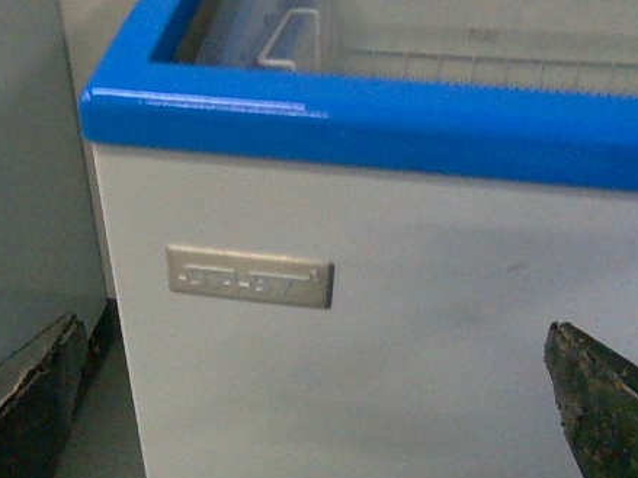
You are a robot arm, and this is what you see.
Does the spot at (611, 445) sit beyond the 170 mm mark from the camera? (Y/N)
N.

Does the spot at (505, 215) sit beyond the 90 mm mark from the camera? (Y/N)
Y.

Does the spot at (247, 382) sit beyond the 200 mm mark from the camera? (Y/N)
Y.

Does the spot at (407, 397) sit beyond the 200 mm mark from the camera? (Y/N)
Y.

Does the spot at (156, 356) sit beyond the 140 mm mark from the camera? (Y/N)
Y.

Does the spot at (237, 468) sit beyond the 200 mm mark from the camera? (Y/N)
Y.

